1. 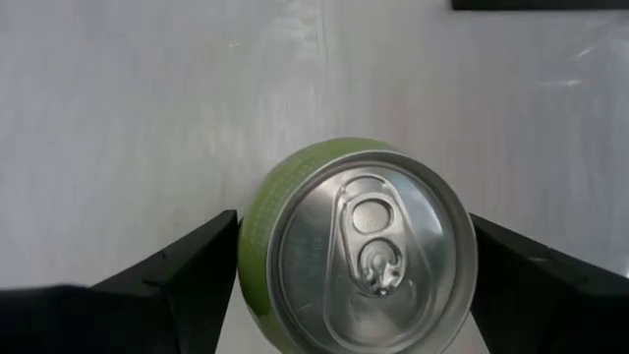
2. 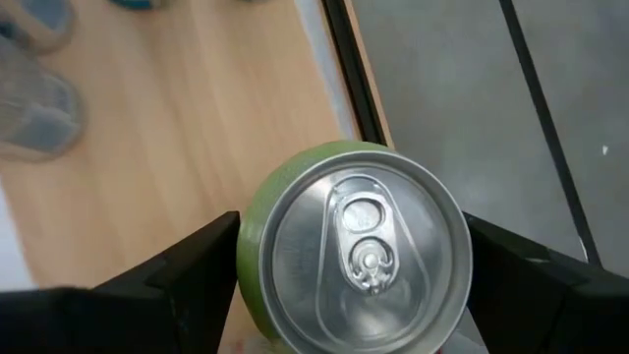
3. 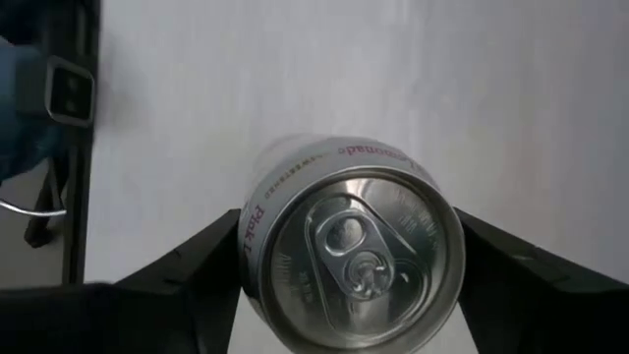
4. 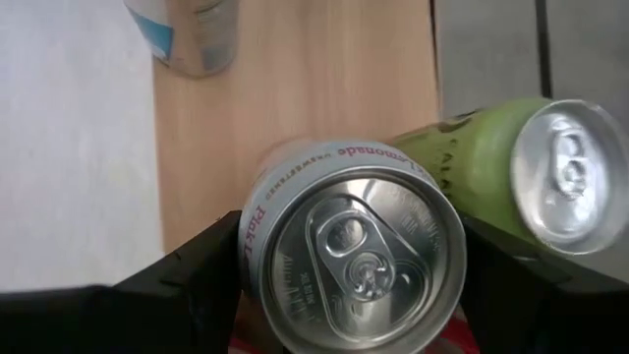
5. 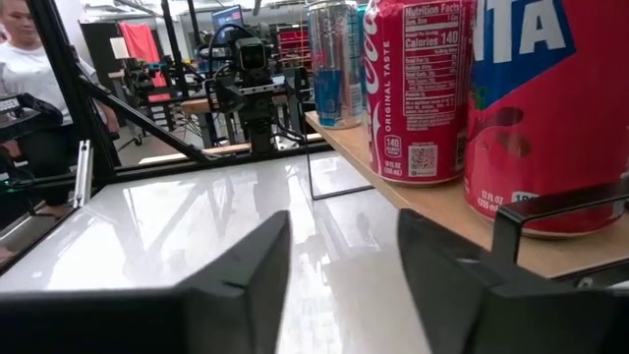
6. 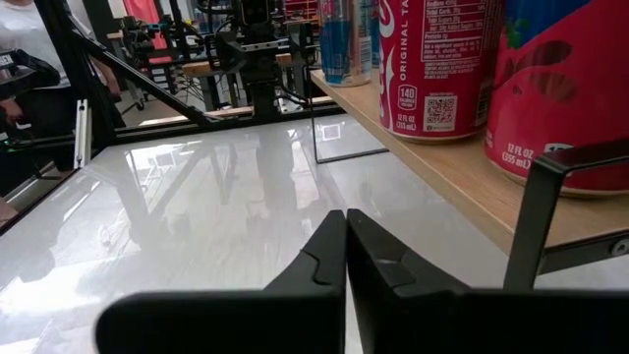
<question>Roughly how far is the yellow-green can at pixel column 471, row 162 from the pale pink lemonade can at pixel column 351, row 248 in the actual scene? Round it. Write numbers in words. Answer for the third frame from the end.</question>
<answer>six centimetres</answer>
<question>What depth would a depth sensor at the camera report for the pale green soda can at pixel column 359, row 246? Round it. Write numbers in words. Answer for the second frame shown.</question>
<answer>eight centimetres</answer>
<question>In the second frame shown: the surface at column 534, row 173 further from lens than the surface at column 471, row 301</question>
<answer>yes</answer>
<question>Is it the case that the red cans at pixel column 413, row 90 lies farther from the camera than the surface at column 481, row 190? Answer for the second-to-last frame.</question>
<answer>yes</answer>
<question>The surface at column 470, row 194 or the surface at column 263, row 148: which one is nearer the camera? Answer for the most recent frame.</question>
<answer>the surface at column 470, row 194</answer>
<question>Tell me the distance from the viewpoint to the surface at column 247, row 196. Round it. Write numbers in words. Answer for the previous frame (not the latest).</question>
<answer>fifty-nine centimetres</answer>
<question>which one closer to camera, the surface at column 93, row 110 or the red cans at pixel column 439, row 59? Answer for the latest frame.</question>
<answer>the red cans at pixel column 439, row 59</answer>
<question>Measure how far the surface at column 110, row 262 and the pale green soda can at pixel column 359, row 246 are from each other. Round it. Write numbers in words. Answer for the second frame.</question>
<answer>seventeen centimetres</answer>
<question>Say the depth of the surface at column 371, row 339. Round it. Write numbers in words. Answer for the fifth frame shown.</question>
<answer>twenty-nine centimetres</answer>
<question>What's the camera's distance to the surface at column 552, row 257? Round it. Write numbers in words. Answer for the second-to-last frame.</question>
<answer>fourteen centimetres</answer>
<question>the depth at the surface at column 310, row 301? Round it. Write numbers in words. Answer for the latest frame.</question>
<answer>four centimetres</answer>
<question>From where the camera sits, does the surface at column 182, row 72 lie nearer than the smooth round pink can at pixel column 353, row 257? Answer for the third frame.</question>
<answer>no</answer>
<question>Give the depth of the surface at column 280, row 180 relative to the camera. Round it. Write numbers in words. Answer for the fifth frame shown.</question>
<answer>sixty-five centimetres</answer>
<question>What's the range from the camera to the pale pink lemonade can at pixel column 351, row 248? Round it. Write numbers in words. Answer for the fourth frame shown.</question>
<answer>eight centimetres</answer>
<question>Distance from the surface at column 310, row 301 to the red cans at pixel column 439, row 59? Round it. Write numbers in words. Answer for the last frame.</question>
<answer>seventeen centimetres</answer>
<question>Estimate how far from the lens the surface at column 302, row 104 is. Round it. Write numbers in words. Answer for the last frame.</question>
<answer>seventy-six centimetres</answer>
